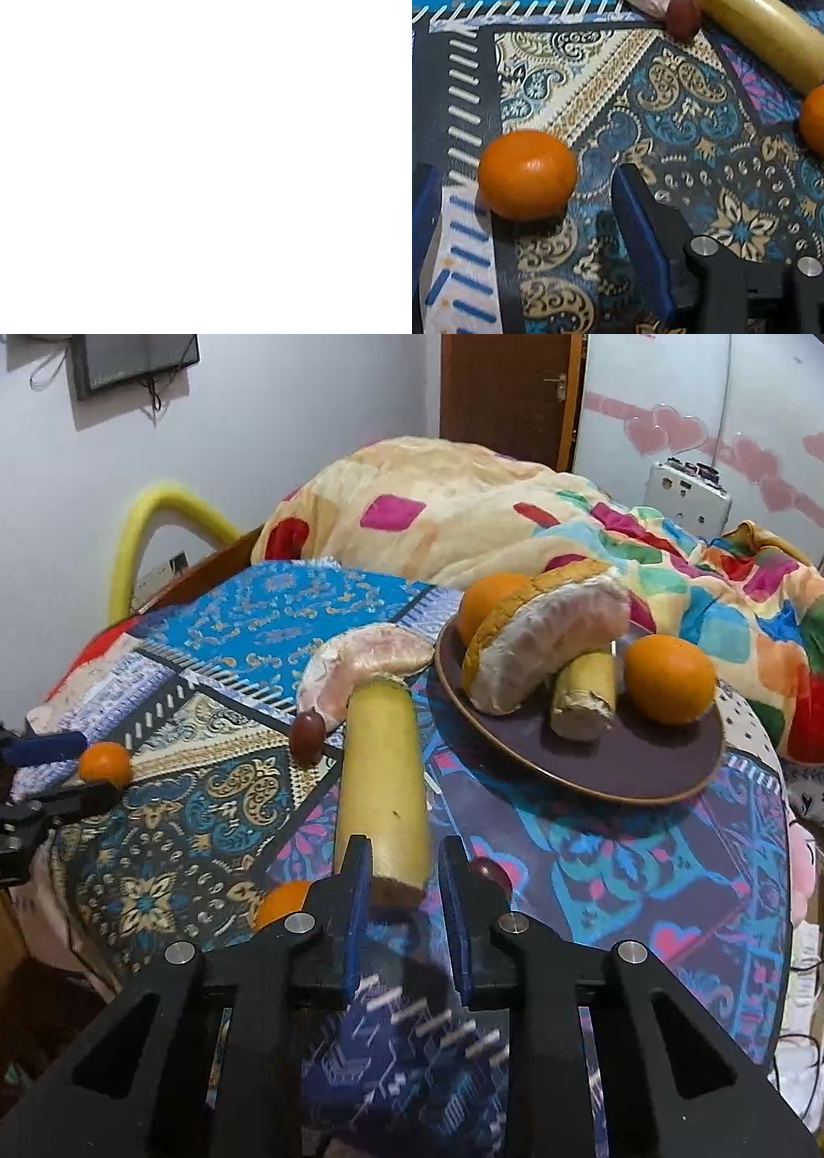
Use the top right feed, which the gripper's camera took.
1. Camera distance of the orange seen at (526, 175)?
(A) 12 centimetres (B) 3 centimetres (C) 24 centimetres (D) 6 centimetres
(A) 12 centimetres
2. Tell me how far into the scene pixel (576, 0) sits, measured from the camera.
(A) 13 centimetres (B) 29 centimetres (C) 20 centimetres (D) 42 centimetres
(C) 20 centimetres
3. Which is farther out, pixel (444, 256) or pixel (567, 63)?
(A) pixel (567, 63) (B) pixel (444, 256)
(A) pixel (567, 63)
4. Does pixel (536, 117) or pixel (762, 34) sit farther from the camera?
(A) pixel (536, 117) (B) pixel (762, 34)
(B) pixel (762, 34)
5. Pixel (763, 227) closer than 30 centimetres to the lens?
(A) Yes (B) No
(A) Yes
